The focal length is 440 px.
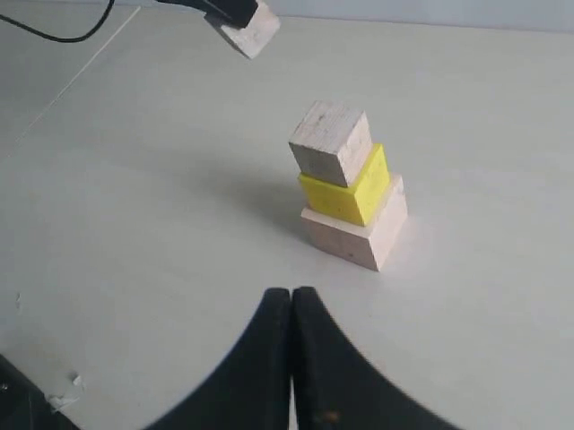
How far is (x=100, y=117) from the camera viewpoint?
807mm

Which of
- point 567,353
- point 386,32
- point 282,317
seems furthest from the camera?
point 386,32

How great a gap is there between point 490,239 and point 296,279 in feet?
0.701

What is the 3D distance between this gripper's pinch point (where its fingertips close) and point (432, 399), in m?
0.348

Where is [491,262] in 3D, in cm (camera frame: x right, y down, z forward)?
(21.1, 6.7, 45.6)

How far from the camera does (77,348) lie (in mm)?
549

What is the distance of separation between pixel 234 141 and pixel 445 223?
33.0 centimetres

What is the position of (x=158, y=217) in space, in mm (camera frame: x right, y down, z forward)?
(-181, 30, 630)

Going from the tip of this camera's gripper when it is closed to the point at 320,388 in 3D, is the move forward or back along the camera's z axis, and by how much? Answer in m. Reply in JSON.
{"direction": "back", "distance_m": 0.049}

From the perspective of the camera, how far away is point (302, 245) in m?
0.535

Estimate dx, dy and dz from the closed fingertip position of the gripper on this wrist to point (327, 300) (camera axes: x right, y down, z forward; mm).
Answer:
(45, 81, 366)

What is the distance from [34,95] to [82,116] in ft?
0.588

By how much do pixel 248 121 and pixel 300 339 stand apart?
0.616 m

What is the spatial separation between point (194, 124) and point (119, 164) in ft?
0.447

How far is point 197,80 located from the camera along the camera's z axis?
2.572 feet

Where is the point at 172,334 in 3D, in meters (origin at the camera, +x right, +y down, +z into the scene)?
(-0.132, 0.162, 0.520)

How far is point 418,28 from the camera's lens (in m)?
0.687

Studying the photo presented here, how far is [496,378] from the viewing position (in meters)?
0.399

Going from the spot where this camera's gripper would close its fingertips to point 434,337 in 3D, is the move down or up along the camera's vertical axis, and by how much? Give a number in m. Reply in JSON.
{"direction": "down", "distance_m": 0.104}

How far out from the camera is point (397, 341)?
44.1cm

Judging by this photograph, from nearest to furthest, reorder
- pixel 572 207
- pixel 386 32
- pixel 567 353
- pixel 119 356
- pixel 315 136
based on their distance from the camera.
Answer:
pixel 315 136 < pixel 567 353 < pixel 572 207 < pixel 119 356 < pixel 386 32

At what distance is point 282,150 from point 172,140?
0.197 metres

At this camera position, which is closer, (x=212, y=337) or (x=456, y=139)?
(x=212, y=337)

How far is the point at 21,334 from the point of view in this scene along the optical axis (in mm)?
587

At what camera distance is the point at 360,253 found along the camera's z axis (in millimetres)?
466

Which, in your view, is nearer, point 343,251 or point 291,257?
point 343,251

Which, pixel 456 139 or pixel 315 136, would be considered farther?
pixel 456 139
